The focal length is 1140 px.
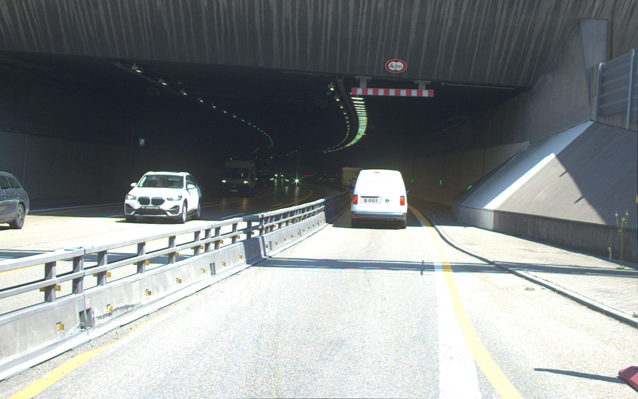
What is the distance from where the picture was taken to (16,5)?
3890cm

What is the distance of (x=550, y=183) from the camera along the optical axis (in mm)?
34331

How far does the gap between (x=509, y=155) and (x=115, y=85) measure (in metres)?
18.7

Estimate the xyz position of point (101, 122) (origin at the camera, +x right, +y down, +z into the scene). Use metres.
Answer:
(-11.96, -4.01, 63.10)

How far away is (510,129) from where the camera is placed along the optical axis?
47902 millimetres

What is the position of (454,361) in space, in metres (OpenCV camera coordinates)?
(1.22, 1.47, 10.13)

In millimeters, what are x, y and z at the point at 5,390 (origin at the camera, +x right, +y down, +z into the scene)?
(-2210, 1377, 8090)

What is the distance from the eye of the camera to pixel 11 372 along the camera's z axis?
847 cm

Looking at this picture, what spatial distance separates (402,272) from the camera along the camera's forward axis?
19.8 m

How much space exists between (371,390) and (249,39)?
31794 millimetres

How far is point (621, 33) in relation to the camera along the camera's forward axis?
3782cm

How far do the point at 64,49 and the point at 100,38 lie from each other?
1.63 meters

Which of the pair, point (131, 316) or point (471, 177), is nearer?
point (131, 316)

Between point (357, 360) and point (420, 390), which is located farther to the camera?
point (357, 360)

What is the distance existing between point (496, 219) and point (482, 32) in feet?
21.2

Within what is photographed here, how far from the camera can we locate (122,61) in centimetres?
4142

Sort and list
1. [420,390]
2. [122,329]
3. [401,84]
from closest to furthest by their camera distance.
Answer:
[420,390] → [122,329] → [401,84]

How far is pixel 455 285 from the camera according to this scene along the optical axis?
697 inches

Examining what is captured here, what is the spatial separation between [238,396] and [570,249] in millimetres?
21428

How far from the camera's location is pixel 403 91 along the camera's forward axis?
4149 centimetres

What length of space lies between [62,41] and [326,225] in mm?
13129

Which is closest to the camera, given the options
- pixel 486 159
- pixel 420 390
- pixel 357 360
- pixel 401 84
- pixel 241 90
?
pixel 420 390

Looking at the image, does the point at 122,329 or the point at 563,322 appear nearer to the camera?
the point at 122,329
